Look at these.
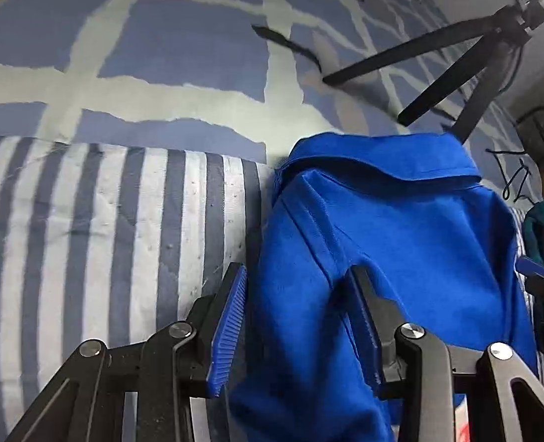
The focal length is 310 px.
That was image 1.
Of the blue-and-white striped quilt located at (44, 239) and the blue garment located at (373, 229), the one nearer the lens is the blue-and-white striped quilt.
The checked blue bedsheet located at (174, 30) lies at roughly 195 millimeters from the camera.
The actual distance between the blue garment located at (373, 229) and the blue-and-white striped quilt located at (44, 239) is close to 158 millimeters.
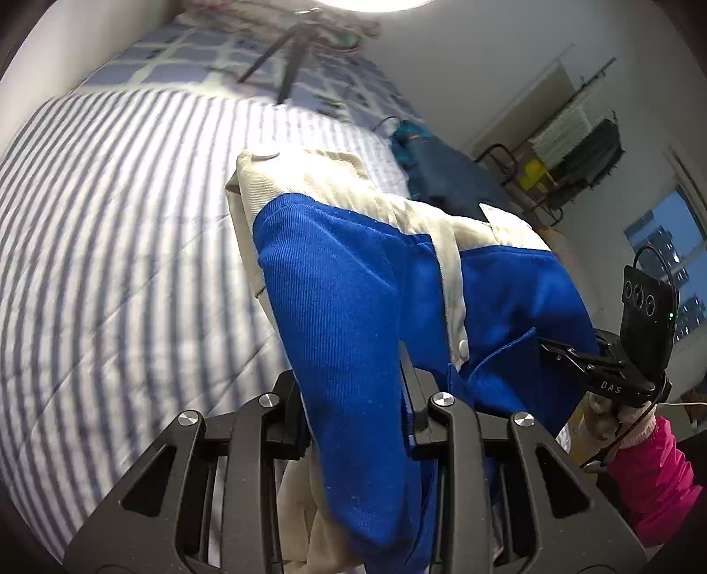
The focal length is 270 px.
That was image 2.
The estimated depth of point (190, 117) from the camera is 269 millimeters.
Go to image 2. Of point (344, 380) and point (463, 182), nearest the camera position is point (344, 380).
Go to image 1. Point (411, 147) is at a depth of 175 millimeters.
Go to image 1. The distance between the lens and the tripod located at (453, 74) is 214 millimeters.
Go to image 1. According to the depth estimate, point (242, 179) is 164 millimeters from the camera.
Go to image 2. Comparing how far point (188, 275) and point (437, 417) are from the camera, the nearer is point (437, 417).
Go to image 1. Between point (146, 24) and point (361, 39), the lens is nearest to point (146, 24).
